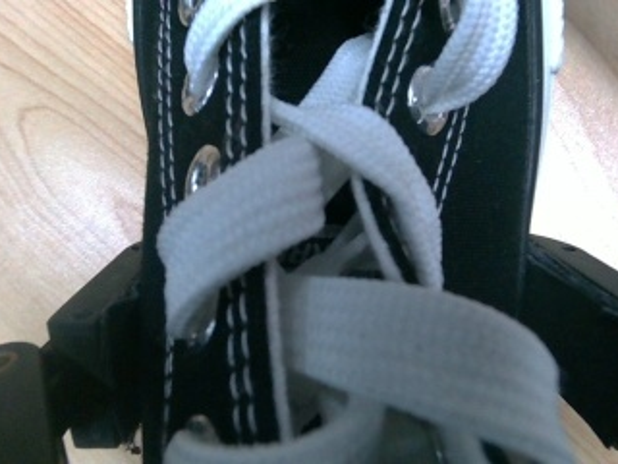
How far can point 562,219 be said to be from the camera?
0.110 meters

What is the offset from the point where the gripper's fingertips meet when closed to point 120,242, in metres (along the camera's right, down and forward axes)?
(-0.067, -0.005, 0.015)

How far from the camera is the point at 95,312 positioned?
6.3cm

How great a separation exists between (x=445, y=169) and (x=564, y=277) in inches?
1.33

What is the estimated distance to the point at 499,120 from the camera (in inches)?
2.44

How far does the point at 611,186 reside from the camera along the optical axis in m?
0.108

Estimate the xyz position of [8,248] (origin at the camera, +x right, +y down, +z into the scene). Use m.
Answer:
(-0.096, 0.005, 0.133)

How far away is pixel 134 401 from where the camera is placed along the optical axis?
0.068 meters

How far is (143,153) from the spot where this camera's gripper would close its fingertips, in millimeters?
68

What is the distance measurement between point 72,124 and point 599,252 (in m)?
0.155

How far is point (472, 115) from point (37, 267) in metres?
0.134

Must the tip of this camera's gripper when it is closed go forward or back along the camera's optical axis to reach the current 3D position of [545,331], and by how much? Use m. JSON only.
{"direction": "back", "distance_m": 0.033}

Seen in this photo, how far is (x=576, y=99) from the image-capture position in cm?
10.8

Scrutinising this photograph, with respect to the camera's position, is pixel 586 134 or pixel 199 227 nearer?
pixel 199 227

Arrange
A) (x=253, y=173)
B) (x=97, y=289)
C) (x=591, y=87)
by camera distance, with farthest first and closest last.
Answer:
(x=591, y=87), (x=97, y=289), (x=253, y=173)

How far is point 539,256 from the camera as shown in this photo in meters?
0.083

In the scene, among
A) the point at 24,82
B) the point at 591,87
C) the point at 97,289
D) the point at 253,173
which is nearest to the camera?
the point at 253,173

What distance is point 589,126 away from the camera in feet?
0.355

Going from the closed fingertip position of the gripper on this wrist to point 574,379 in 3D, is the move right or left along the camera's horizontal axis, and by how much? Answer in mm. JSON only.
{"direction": "right", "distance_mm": 38}

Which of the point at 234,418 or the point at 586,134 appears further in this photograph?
the point at 586,134

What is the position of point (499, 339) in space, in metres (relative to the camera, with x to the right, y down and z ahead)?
(0.021, 0.012, 0.045)

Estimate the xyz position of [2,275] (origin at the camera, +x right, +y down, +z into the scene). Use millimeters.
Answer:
(-99, 14, 134)

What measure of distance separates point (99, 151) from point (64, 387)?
0.084 metres

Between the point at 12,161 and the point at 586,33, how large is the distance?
169 mm

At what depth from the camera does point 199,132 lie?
5.5cm

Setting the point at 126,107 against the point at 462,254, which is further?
the point at 126,107
